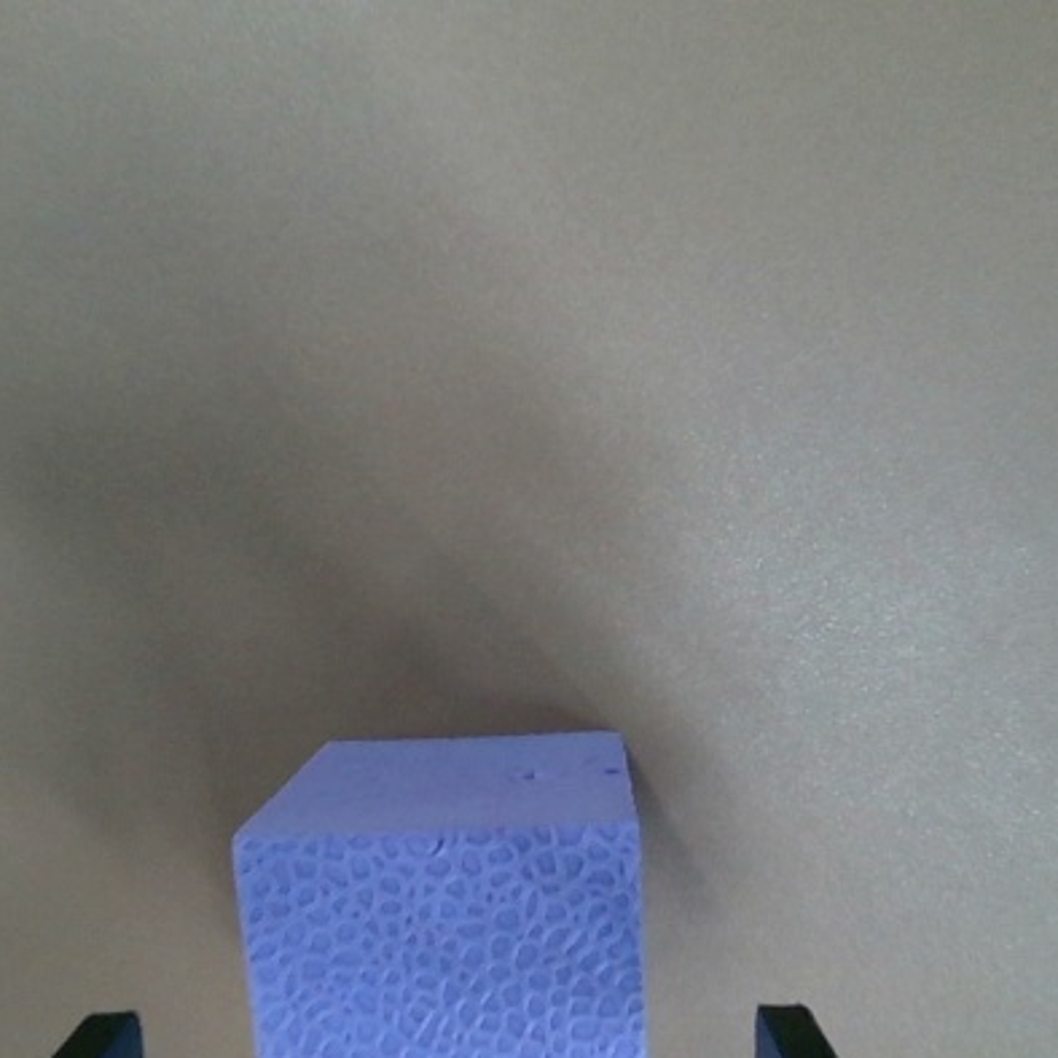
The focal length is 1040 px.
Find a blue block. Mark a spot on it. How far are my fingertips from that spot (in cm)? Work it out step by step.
Where the fingertips would meet: pixel (451, 1026), depth ≈ 16.4 cm
Blue block: pixel (439, 887), depth ≈ 15.2 cm
Ahead = object depth - fingertip depth = 15.2 - 16.4 = -1.2 cm
Right of the fingertips ≈ -0.1 cm
Down from the fingertips ≈ -2.5 cm
Distance = √(ahead² + right² + down²) = √((-1.2)² + (-0.1)² + (-2.5)²) = 2.8 cm
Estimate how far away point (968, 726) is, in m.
0.198
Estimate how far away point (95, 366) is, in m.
0.198
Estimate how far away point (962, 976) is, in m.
0.206
